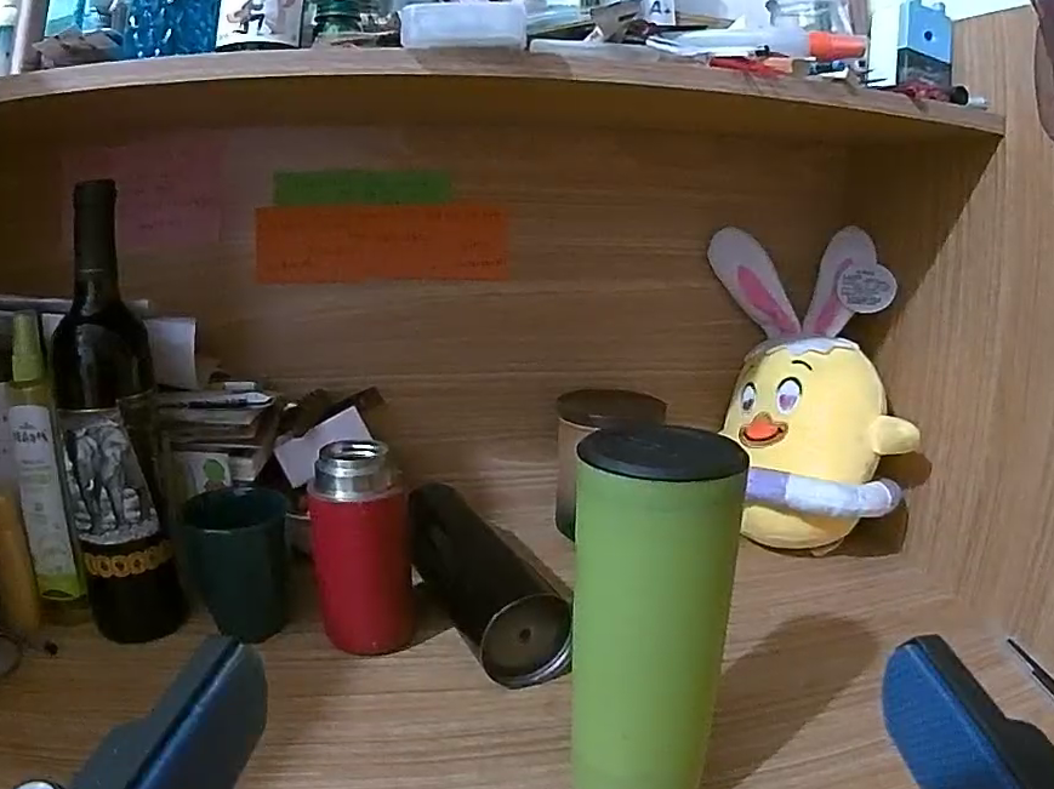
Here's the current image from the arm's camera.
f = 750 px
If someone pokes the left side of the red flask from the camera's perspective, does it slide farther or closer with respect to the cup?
Closer
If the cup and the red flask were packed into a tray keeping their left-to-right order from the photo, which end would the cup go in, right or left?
Right
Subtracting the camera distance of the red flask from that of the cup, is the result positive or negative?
Negative
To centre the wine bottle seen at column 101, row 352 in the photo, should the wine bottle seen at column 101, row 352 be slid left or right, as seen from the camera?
Right
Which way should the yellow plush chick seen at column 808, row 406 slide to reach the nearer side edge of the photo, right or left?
Right
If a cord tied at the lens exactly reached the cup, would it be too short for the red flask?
Yes
